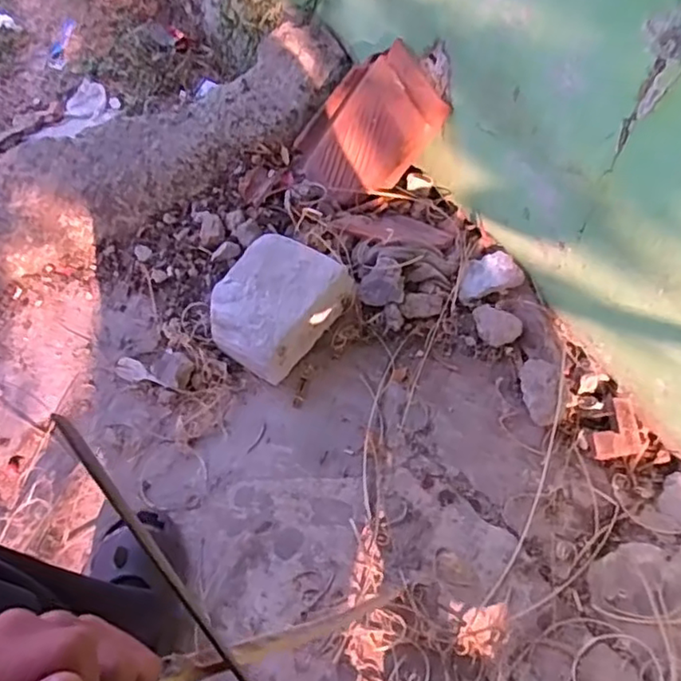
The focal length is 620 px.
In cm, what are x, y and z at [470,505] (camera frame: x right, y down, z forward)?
(19.8, 25.2, 95.1)

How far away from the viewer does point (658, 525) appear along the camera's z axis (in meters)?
0.924

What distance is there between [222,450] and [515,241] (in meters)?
0.632

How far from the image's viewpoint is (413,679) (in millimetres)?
804

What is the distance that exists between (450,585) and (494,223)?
63.5cm

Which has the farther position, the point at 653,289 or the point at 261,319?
the point at 261,319

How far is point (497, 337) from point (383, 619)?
50.7 cm

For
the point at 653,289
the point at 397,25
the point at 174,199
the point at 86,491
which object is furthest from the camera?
the point at 174,199

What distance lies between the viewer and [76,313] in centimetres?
119.0

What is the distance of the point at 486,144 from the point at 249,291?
47.9cm

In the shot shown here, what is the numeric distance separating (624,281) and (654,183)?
163 mm

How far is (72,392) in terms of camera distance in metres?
1.095

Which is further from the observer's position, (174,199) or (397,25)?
(174,199)

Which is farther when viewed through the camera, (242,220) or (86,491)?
(242,220)

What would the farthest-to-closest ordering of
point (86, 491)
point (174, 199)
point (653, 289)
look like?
point (174, 199)
point (86, 491)
point (653, 289)

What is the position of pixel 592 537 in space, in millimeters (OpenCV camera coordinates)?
(374, 291, 922)

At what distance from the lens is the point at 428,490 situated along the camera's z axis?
3.178 ft

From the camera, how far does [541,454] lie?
100.5cm

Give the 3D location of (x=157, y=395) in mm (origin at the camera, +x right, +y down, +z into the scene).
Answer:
(-320, 97, 1086)

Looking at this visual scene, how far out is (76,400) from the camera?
1086 millimetres

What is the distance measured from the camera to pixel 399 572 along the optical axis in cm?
89.3

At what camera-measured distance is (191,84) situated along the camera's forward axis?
2.095 meters

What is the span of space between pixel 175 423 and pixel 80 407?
0.558 feet
